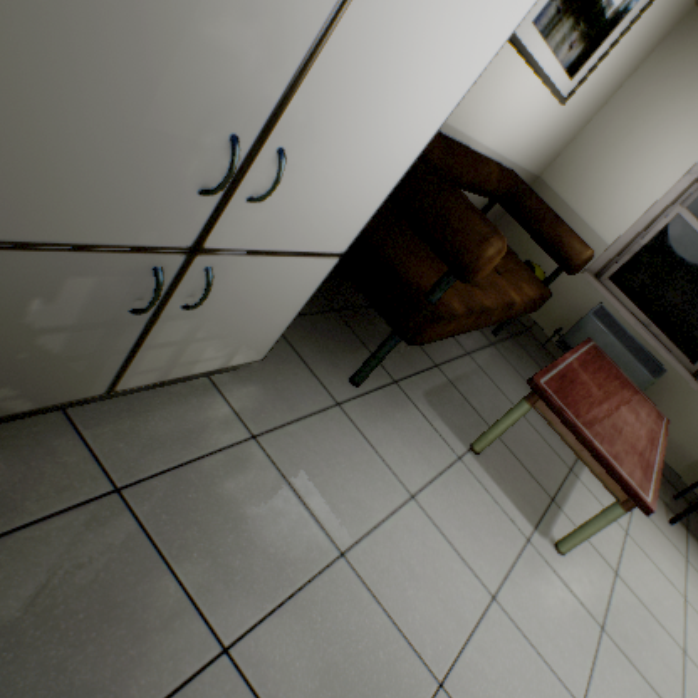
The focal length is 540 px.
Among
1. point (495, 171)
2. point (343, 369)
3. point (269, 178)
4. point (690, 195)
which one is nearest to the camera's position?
point (269, 178)

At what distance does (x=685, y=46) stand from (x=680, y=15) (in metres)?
0.21

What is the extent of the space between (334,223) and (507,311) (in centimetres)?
167

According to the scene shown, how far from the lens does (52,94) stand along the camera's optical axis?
0.84m

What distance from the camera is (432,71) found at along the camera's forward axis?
132 centimetres

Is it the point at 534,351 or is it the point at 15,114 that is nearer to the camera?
the point at 15,114

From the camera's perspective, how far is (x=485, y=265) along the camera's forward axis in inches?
79.0

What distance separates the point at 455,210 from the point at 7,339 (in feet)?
4.81

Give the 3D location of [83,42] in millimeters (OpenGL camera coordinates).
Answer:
(-357, 420, -808)

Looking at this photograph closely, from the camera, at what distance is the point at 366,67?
1.17 meters

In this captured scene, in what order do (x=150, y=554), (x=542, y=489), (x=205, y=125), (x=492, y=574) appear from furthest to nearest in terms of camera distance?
(x=542, y=489)
(x=492, y=574)
(x=150, y=554)
(x=205, y=125)

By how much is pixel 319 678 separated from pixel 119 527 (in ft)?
2.15

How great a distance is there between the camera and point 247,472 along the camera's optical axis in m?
1.79

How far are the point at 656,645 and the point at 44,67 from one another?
3.14m

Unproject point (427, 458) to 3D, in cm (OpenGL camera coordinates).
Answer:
(37, -51, -242)

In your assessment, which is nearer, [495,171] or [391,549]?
[391,549]

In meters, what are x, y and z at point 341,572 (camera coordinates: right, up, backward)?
(-0.01, -0.72, -1.72)

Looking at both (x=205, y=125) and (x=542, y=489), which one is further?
(x=542, y=489)

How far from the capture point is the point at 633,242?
4.25 meters

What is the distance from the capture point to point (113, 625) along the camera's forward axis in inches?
50.3

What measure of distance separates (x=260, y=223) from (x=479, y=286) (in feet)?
5.57

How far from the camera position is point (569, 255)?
12.0 feet

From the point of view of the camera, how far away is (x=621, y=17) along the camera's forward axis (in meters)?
3.16
